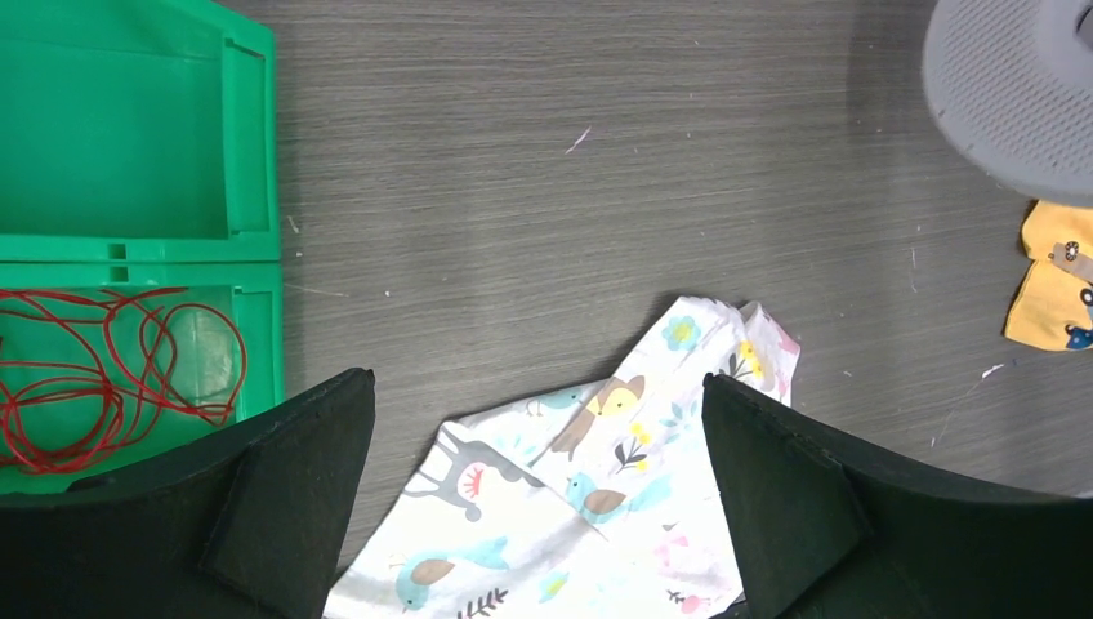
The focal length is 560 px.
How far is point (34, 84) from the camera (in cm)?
28.4
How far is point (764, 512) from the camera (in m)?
0.11
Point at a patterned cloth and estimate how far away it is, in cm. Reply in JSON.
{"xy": [556, 519], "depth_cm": 38.5}
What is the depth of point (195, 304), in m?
0.32
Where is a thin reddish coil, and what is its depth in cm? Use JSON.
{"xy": [85, 381], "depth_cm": 30.1}
